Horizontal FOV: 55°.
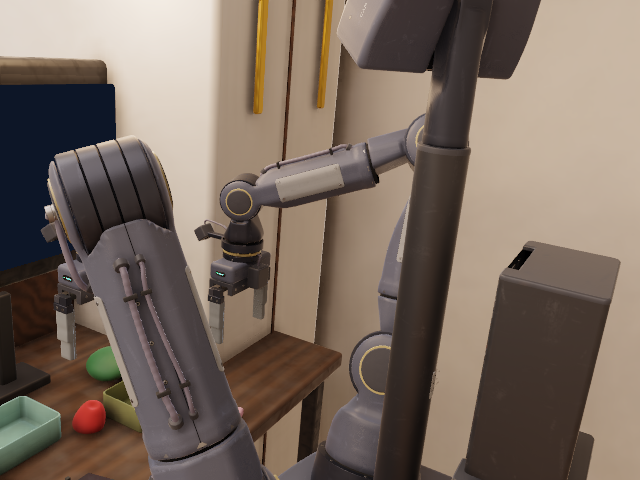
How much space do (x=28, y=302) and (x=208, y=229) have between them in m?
0.46

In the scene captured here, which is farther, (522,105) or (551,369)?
(522,105)

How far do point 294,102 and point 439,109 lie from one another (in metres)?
0.72

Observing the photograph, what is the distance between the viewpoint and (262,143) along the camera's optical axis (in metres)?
1.18

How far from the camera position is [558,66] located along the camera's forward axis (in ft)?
4.13

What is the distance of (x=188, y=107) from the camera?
3.455 ft

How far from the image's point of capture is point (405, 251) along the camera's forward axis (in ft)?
2.05

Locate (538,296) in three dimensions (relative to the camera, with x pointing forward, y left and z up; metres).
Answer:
(0.520, -0.187, -0.048)

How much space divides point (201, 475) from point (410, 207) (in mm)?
317

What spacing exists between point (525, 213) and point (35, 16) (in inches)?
43.03

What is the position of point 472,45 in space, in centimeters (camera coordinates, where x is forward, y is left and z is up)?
(54.9, -13.8, 17.6)

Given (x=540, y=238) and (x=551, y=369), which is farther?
(x=540, y=238)

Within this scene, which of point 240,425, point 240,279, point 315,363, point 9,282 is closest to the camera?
point 240,425

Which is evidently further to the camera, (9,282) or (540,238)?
(540,238)

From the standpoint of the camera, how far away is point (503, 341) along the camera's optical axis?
54.4 cm

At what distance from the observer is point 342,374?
1.70m

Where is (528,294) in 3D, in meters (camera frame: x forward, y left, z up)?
(0.523, -0.179, -0.047)

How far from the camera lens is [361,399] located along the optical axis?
875 millimetres

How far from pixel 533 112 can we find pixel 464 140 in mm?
810

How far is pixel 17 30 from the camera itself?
121.6cm

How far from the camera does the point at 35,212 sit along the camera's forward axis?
103.2 cm

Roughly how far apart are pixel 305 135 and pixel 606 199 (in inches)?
25.49

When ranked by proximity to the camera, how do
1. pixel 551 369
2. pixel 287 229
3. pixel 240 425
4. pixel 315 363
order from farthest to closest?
1. pixel 287 229
2. pixel 315 363
3. pixel 240 425
4. pixel 551 369
